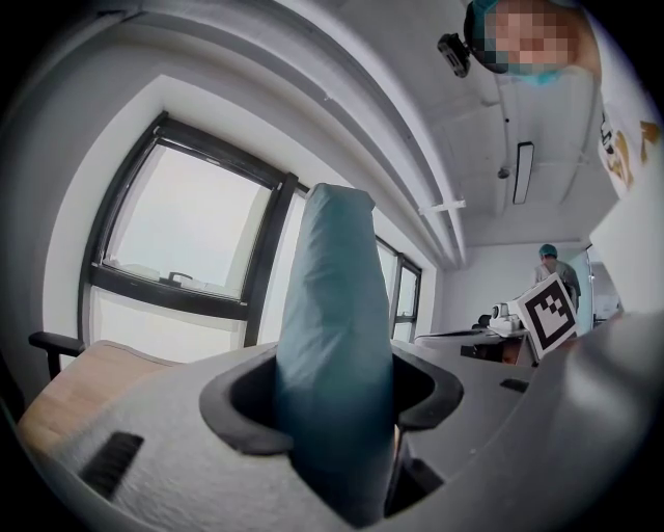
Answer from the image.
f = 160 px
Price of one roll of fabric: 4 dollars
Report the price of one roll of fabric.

4 dollars

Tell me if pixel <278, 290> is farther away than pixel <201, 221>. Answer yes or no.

yes

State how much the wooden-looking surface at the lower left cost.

Can't tell from the photo.

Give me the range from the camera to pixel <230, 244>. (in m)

0.810

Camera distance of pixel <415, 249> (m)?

1.823

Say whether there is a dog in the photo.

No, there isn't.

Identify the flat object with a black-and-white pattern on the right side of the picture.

It is a square fiducial marker board.

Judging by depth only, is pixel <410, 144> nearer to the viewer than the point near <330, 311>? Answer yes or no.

no

